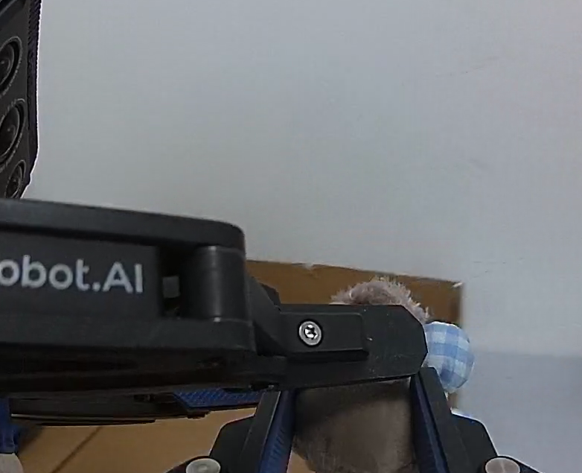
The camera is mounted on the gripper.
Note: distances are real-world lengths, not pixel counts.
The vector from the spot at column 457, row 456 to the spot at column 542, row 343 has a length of 15 inches.
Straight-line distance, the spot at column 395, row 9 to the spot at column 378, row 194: 7 inches.
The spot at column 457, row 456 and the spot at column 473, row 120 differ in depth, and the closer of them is the spot at column 457, row 456.
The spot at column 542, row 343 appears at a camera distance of 15 inches.
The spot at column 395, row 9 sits 14 inches from the camera.
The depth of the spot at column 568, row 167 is 13 inches.
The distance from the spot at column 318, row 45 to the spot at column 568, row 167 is 10 inches.
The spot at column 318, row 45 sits 15 inches from the camera.
